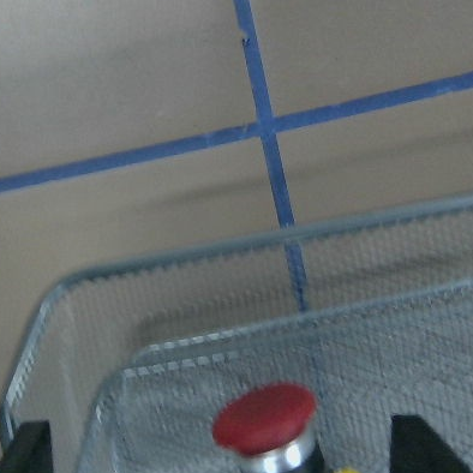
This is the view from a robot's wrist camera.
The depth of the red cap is 216 millimetres.
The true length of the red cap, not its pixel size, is 43 millimetres.
